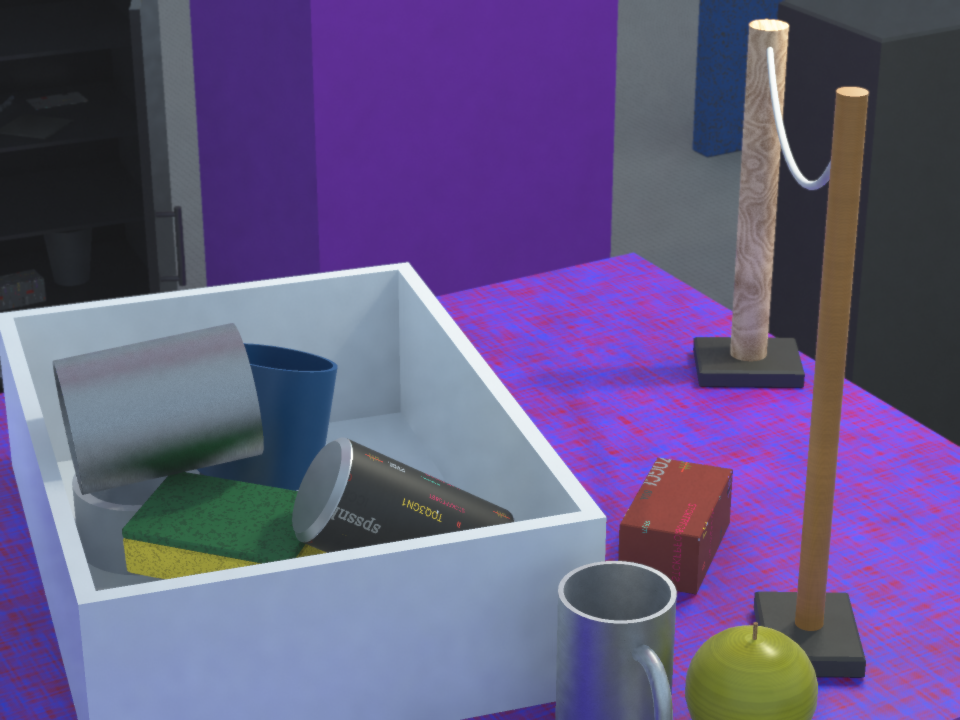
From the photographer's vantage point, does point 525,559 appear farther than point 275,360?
No

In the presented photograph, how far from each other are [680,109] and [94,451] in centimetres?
344.7

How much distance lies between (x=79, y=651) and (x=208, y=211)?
1.672 meters

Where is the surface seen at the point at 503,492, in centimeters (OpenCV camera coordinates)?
(1.5, 8.5, 131.7)

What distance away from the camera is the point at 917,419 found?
2.794 m

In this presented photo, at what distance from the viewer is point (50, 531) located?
3.946ft

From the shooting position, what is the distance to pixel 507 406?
4.248 ft

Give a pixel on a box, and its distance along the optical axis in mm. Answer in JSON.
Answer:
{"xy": [678, 521], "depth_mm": 1317}

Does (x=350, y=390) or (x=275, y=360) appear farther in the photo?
(x=350, y=390)

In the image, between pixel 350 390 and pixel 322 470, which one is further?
pixel 350 390

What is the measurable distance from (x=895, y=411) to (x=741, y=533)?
23.1 centimetres

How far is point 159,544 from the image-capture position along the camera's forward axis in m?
1.209

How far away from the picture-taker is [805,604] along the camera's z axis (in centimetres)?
124.5

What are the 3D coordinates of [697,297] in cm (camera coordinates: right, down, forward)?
(18.7, -5.4, 175.3)

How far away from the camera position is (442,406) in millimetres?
1431

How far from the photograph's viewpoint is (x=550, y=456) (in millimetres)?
1234

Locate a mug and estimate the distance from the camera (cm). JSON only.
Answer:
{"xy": [159, 407], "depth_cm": 121.6}

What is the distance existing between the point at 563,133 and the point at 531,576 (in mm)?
1446

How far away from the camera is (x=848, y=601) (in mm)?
1283
